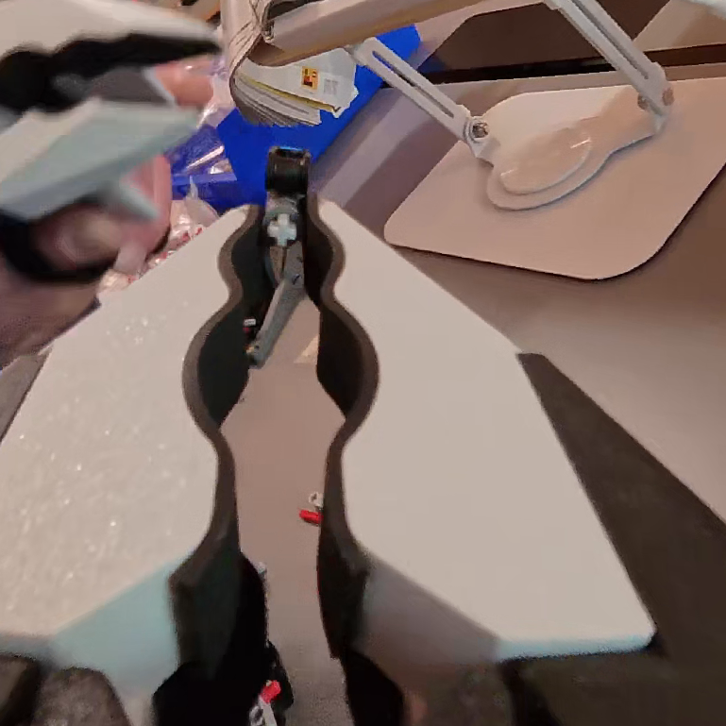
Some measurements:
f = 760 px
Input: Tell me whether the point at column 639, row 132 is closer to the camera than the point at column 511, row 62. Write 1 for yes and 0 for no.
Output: 1
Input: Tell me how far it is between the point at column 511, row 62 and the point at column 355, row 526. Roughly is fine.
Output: About 649 millimetres
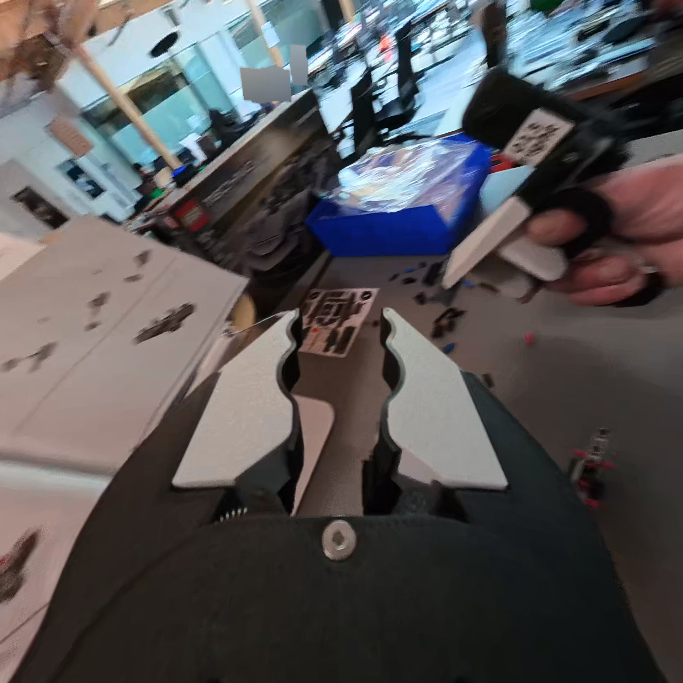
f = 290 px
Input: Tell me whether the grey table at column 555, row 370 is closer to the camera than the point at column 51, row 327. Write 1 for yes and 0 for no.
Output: 0
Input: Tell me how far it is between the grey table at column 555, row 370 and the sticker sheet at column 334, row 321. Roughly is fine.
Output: About 327 millimetres
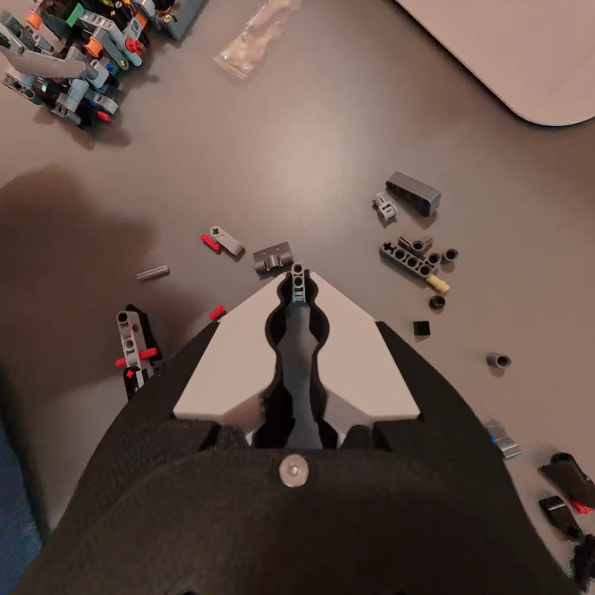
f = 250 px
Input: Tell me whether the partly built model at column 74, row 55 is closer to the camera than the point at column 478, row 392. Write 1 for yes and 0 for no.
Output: 0
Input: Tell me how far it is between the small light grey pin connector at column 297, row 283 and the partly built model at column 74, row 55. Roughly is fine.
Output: About 206 millimetres
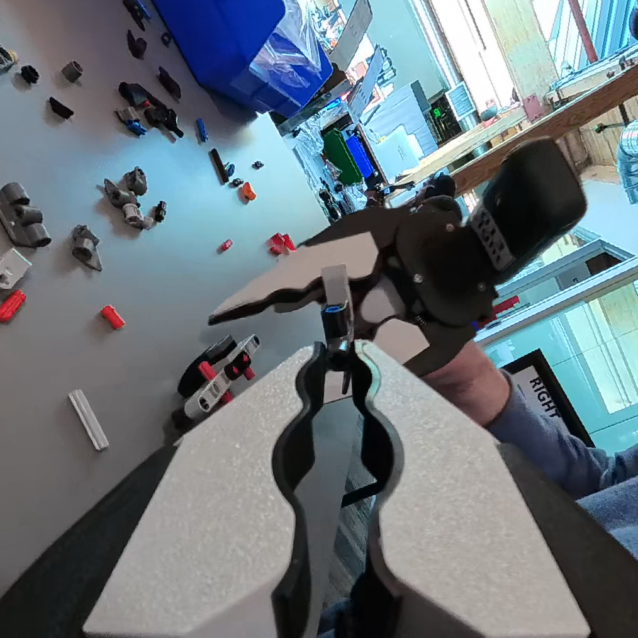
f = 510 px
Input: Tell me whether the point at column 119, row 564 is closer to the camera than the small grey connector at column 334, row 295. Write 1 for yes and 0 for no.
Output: 1
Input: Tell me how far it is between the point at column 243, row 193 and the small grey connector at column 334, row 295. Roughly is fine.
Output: About 356 millimetres
